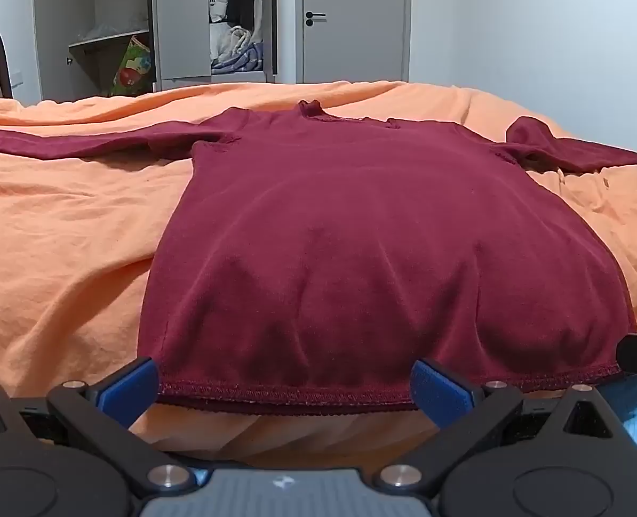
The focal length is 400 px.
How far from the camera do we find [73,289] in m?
0.257

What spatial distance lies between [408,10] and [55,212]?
3.246 metres

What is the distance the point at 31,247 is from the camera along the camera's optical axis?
0.284m

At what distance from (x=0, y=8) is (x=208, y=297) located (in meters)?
2.853

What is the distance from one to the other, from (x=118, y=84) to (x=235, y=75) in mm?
1061

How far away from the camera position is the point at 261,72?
2.855 m

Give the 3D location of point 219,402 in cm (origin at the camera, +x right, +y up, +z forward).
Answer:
(-6.3, -9.4, 24.0)

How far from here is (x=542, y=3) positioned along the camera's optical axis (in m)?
1.655

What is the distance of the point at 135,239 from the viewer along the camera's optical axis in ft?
1.034

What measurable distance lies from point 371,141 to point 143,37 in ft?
9.765

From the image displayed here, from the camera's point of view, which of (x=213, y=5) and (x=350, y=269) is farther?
(x=213, y=5)

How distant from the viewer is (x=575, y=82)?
1603mm

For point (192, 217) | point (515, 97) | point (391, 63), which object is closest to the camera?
point (192, 217)

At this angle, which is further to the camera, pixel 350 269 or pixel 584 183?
pixel 584 183

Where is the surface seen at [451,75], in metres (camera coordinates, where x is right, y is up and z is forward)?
(1.165, 1.559, 3.020)

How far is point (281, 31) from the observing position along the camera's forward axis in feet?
8.923

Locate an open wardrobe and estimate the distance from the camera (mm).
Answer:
(175, 2), 2434 mm

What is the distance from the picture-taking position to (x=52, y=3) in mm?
2085
